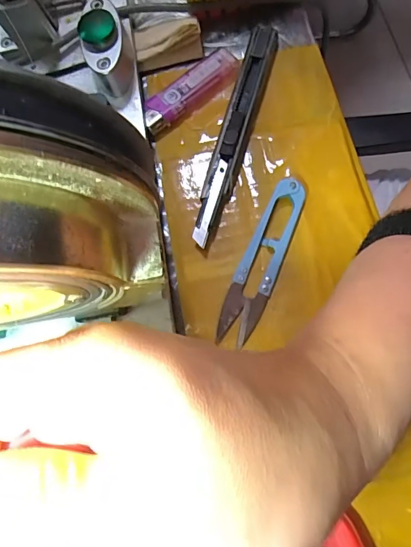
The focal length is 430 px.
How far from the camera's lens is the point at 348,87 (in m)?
1.283

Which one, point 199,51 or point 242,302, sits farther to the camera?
point 199,51

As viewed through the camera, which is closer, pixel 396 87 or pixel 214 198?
pixel 214 198

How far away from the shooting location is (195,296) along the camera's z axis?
0.257 meters

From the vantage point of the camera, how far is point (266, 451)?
11.7 centimetres

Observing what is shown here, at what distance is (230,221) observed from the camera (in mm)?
264

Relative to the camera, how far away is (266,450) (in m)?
0.117

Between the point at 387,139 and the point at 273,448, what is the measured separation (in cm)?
39.2

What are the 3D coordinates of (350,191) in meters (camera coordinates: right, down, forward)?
(0.089, -0.051, 0.261)

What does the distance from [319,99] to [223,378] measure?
8.77 inches

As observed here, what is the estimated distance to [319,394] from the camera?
0.446 ft

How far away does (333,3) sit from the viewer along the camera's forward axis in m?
1.065

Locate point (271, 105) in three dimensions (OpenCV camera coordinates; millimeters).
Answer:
(45, -113, 278)

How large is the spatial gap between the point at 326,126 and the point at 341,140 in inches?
0.53

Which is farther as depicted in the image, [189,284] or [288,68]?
[288,68]

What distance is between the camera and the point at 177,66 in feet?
0.965

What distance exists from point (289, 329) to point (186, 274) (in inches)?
2.67

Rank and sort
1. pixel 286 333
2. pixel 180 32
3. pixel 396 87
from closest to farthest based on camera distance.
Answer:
pixel 286 333 < pixel 180 32 < pixel 396 87

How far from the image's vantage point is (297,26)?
0.952 ft

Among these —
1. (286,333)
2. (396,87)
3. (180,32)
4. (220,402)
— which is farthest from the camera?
(396,87)

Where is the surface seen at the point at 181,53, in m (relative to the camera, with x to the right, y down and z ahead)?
(-0.017, -0.155, 0.287)

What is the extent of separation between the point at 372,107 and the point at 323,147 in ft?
4.046

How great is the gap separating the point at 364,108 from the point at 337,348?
1.377 metres
